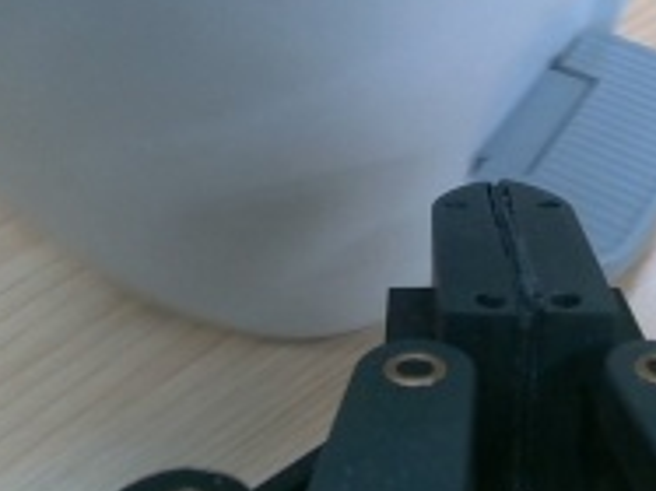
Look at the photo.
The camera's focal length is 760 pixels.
Depth of the point at 152,419 from the viewer? Reply in plain English.
Seen from the camera, the point at 152,419 lies at a depth of 17.6cm.
Does the point at 215,355 appear deeper in the image than the point at 510,359?
Yes.
please estimate depth for the pedal @ 605,135
Reply in plain English.
The z-distance from the camera to the pedal @ 605,135 is 16.6cm.
How far off is the point at 605,19 from whoever took this picture? Reply in plain English.
The distance from the camera to the point at 605,19 is 18.4cm.
From this vantage point, how far off is the point at 96,450? Reply in plain English.
Looking through the camera, the point at 96,450 is about 17.4cm away.
